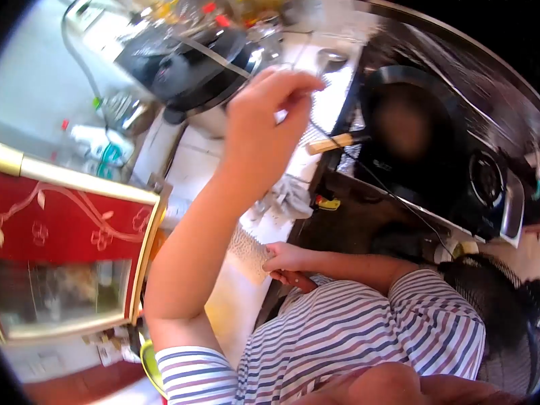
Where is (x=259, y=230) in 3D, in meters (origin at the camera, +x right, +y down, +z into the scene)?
(-0.027, 0.072, 0.540)

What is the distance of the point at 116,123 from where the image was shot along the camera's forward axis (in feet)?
1.568

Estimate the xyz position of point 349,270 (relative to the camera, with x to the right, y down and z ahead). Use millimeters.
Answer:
(151, 131, 362)

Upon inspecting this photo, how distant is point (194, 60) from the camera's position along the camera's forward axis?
1.197 feet

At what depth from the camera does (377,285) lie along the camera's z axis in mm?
315

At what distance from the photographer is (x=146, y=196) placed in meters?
0.433

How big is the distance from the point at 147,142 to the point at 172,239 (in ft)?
1.798

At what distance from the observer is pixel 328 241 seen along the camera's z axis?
4.313 ft

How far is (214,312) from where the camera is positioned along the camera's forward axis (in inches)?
20.42

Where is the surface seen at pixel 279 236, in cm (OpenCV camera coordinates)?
(2.5, 8.6, 52.8)

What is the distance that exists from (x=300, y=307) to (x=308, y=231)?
3.419ft

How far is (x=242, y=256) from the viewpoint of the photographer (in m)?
0.449

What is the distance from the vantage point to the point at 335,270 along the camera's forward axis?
0.372m

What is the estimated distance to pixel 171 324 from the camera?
0.650 ft

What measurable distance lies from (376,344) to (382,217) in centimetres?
116.4

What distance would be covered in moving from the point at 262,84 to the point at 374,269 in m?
0.366
